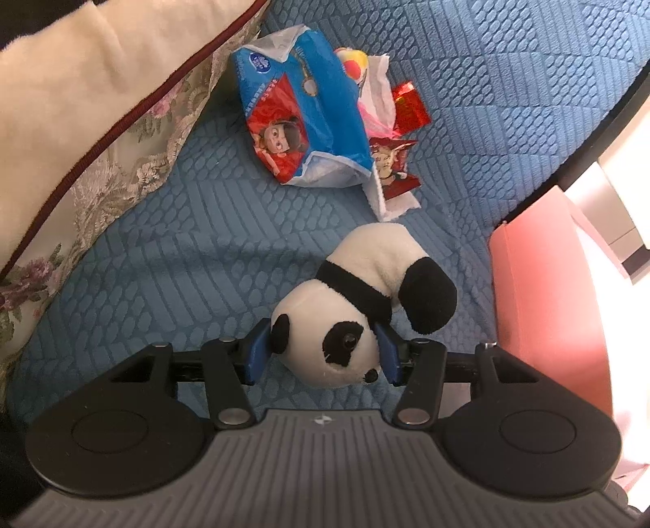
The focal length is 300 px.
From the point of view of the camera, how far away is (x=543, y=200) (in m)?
0.29

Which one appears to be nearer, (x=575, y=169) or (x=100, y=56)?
(x=100, y=56)

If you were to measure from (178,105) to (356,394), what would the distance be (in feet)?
0.80

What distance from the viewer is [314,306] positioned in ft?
0.42

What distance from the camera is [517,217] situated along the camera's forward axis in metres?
0.32

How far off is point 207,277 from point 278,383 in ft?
0.27

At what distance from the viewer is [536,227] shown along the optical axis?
28.7cm

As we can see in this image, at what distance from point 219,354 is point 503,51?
1.084 feet

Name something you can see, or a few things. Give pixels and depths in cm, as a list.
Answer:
- pink cardboard box [545,308]: 24.2 cm
- black-and-white plush panda [361,308]: 13.0 cm

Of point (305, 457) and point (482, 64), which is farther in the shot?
point (482, 64)

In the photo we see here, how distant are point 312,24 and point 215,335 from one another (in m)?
0.29

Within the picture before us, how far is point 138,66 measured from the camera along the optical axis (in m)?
0.12

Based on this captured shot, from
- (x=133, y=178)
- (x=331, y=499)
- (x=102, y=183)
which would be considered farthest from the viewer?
(x=133, y=178)

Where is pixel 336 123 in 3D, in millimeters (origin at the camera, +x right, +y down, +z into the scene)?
(10, -116, 248)

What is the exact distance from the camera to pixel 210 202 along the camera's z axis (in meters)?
0.22

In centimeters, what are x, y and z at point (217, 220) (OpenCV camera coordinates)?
(-7.9, -2.7, 21.4)

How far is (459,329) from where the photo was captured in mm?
261

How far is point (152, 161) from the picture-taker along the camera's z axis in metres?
0.19
